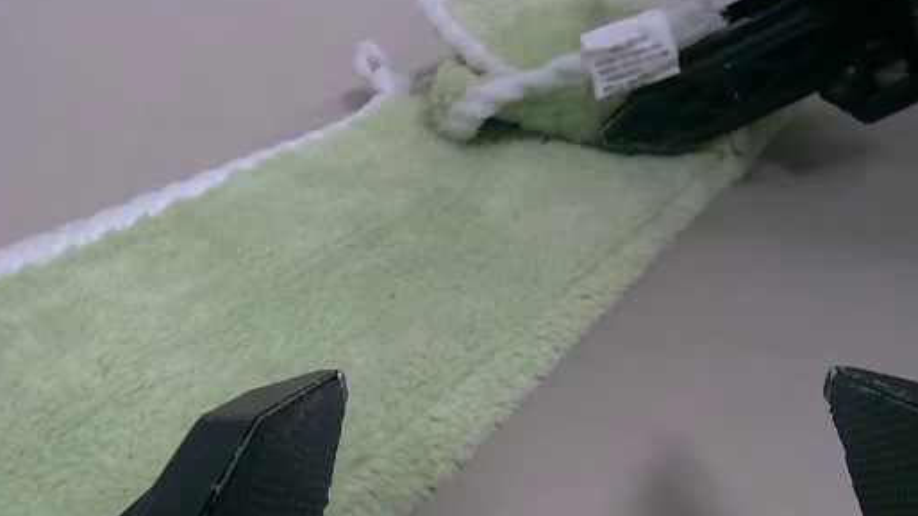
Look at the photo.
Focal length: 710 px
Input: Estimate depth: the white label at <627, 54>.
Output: The range from the camera to the white label at <627, 54> is 203 millimeters.
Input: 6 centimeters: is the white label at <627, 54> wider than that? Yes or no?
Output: No
